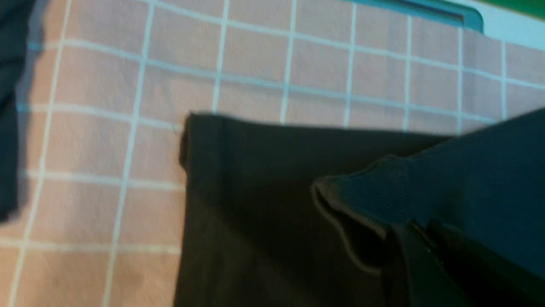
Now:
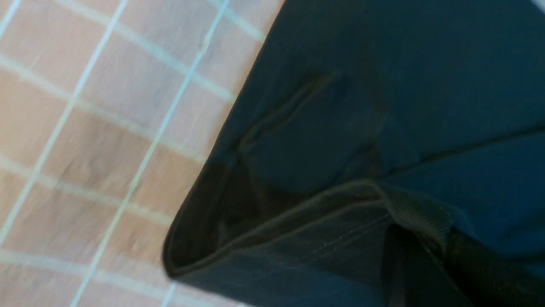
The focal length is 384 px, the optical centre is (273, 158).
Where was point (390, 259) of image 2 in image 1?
on the gripper
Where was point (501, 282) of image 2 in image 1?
on the gripper
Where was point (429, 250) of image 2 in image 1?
on the gripper
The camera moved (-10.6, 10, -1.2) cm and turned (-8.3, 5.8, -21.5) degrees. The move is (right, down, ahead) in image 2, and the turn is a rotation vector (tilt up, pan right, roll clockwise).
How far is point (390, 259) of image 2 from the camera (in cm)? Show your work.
In image 1: it moves with the camera, so can't triangulate
Depth ≈ 10.9 cm
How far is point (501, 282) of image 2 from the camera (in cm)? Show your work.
In image 1: it moves with the camera, so can't triangulate
Depth ≈ 8.6 cm
